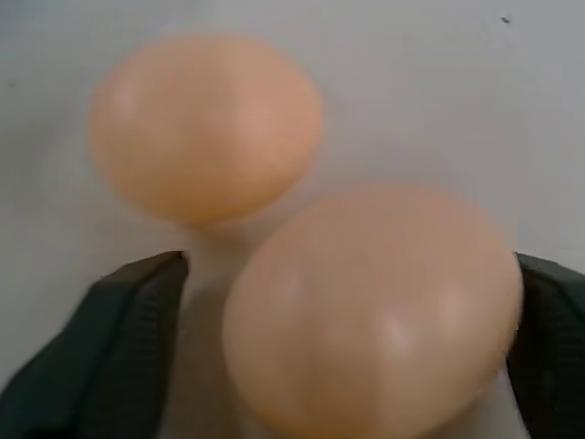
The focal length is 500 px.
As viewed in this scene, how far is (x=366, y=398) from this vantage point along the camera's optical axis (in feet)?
0.217

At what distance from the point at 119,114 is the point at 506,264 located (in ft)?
0.242

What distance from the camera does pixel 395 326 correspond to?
66 mm

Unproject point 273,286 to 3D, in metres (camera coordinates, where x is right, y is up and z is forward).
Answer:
(-0.003, -0.010, 0.073)

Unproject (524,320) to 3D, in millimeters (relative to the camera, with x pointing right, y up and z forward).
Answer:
(39, -17, 81)

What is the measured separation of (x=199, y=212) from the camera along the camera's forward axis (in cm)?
9.8

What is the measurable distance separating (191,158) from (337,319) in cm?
4.2

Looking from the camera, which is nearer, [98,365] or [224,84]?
[98,365]

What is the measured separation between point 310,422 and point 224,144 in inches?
1.96

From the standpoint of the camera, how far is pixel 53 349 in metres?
0.063

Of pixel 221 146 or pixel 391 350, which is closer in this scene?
pixel 391 350

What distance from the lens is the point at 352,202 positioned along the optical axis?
8.1 centimetres

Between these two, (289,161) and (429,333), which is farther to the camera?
(289,161)

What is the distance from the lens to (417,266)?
7.1cm

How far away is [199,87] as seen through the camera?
93 millimetres

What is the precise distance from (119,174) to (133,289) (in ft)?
0.092

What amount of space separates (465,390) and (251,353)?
3.2 cm

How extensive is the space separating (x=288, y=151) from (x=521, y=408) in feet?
0.205

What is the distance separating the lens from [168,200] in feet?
0.313

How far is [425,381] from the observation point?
0.067 m

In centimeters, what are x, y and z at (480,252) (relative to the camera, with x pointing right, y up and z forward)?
(2.9, -0.5, 7.6)
